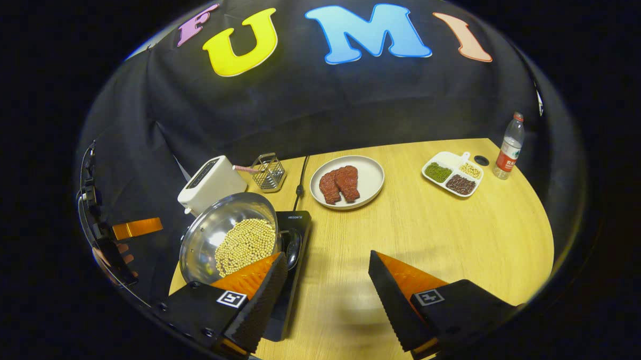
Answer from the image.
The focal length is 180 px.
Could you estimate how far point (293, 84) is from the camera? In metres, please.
0.484 metres

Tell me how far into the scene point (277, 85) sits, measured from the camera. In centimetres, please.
49.1 centimetres

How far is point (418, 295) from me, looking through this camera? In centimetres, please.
5.8 centimetres

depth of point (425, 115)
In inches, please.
18.8 inches

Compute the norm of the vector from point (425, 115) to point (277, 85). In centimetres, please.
52.3 centimetres

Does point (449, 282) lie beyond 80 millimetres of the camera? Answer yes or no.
Yes

